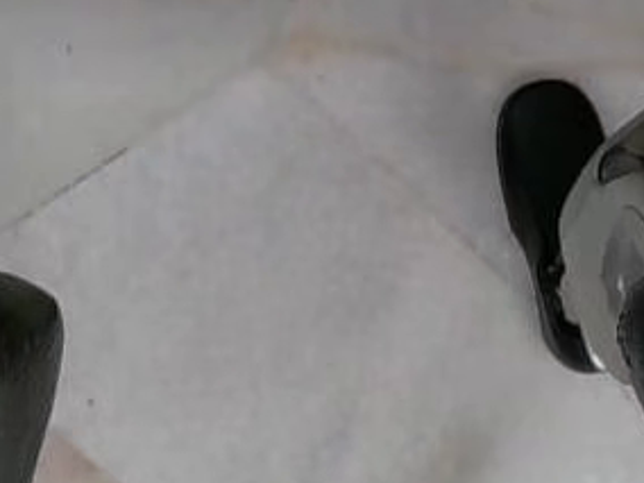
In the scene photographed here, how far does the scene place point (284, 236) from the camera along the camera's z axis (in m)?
0.638

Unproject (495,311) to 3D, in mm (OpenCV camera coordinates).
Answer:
(118, 48, 632)

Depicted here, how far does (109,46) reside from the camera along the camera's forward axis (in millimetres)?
627

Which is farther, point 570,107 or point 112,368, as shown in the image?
point 112,368

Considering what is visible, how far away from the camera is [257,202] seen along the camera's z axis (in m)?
0.636

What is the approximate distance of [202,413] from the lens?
0.664 meters

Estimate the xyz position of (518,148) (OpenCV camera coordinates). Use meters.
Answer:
(0.124, -0.059, 0.584)

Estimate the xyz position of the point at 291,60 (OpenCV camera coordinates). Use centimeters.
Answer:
(-2.1, -12.2, 61.8)

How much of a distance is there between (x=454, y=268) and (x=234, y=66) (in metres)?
0.203

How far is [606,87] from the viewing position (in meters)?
0.603

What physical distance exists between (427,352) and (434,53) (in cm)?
20.4

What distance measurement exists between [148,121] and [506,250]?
0.856 ft

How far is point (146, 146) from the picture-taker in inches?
25.07

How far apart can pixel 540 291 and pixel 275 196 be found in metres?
0.189

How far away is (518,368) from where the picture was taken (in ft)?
2.088

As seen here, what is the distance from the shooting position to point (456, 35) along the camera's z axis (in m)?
0.606

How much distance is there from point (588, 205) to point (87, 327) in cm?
40.3

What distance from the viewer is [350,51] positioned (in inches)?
24.16

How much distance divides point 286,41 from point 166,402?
27.1cm
